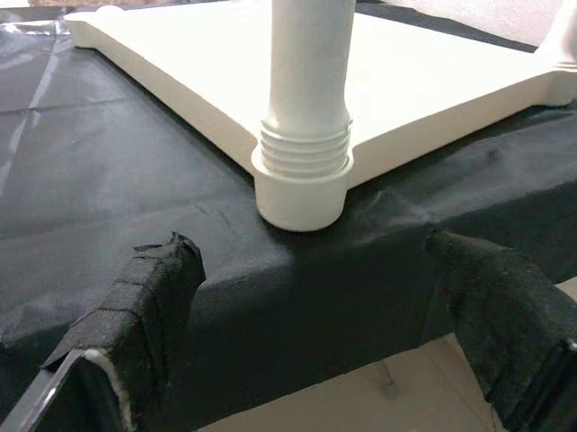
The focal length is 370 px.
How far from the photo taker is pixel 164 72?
12.25 inches

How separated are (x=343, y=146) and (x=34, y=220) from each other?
0.596 ft

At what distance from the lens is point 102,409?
0.206ft

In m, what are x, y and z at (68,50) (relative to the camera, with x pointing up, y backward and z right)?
(0.233, -0.510, -0.310)

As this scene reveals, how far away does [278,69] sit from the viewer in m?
0.150

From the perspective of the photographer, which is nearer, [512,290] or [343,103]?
[512,290]

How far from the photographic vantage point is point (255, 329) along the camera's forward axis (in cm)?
18.4

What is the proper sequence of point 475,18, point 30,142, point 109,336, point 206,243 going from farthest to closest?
point 475,18 → point 30,142 → point 206,243 → point 109,336

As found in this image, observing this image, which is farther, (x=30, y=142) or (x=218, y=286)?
(x=30, y=142)

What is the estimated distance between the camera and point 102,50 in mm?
485

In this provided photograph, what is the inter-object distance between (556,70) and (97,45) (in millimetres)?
535

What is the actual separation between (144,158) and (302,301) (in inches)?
6.57

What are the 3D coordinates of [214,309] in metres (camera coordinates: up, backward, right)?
(-0.043, -0.171, -0.035)

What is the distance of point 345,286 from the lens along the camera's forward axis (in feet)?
0.640

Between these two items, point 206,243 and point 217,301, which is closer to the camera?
point 217,301

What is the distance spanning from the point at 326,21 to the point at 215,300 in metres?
0.125

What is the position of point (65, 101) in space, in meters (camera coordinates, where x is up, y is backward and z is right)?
(0.117, -0.365, -0.225)

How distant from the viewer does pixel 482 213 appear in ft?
0.722

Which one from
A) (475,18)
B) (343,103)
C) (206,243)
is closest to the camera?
(343,103)

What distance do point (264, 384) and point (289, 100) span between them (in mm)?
153

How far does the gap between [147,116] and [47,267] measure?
0.193 metres

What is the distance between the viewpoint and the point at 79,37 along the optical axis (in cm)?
50.7

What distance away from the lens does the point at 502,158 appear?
268 millimetres
